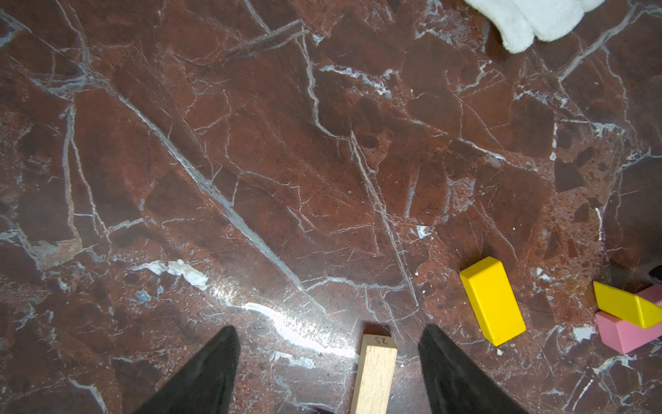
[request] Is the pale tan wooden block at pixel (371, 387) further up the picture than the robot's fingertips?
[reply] no
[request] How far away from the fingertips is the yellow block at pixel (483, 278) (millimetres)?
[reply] 144 mm
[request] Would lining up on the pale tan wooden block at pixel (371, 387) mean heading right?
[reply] yes
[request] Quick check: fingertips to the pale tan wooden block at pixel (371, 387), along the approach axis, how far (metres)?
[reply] 0.04 m
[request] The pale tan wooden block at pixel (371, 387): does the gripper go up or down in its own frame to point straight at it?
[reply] down
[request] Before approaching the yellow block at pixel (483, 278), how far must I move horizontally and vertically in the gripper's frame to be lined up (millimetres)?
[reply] 118 mm right, then 39 mm down
